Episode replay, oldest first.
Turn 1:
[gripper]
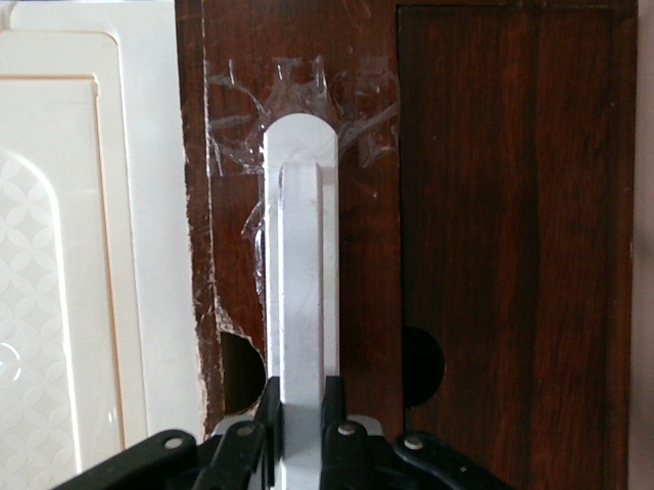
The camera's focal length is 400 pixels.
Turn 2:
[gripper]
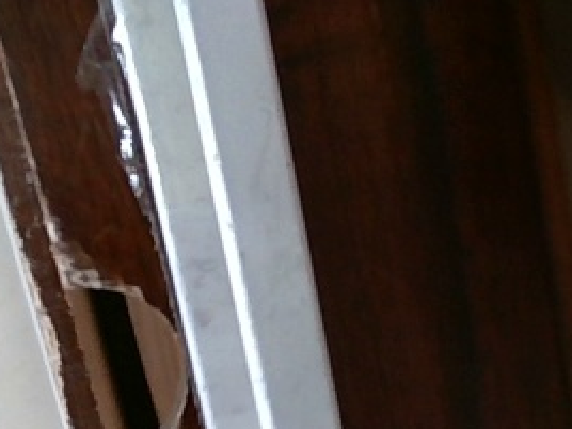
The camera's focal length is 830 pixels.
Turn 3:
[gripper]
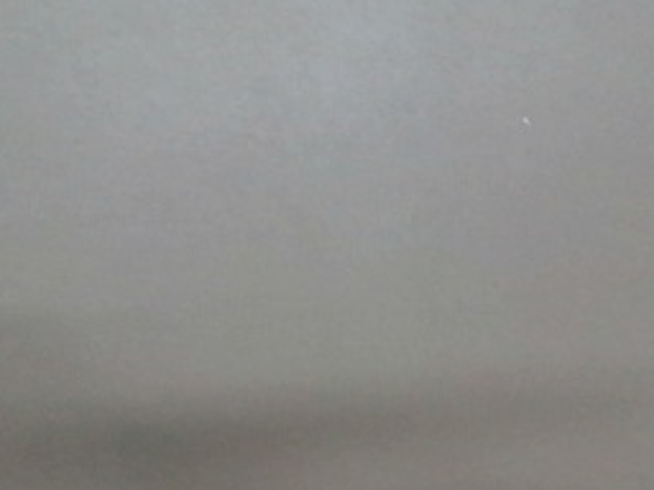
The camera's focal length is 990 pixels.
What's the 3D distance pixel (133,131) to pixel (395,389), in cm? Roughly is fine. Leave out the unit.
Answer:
20
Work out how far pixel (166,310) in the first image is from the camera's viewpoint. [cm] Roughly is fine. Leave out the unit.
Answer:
19
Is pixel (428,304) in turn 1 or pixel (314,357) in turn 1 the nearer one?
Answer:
pixel (314,357) in turn 1
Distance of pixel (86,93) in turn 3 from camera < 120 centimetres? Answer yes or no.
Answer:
yes
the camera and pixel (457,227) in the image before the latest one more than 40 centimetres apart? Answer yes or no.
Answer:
no
